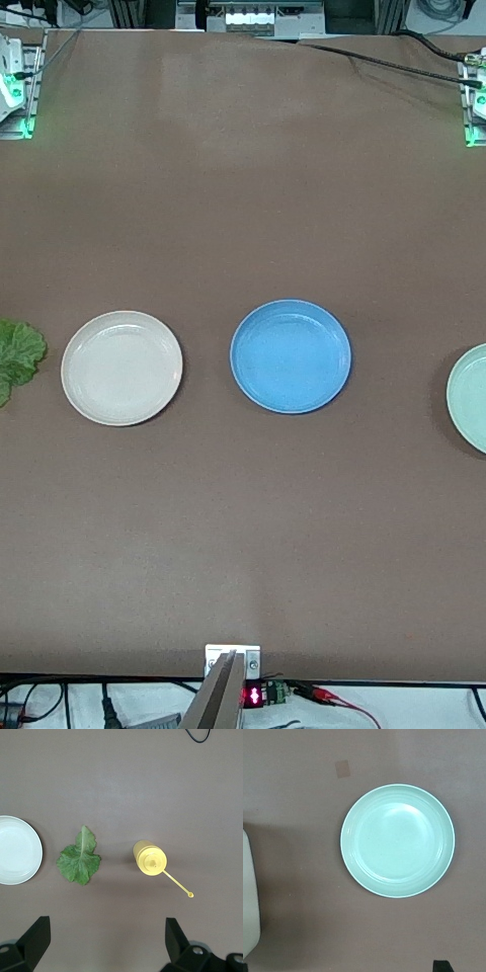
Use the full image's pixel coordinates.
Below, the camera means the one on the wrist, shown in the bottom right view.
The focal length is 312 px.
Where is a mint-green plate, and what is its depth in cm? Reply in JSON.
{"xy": [398, 840], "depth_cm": 56.0}
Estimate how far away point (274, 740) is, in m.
0.56
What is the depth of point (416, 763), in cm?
55.3
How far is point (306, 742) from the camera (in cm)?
55.5
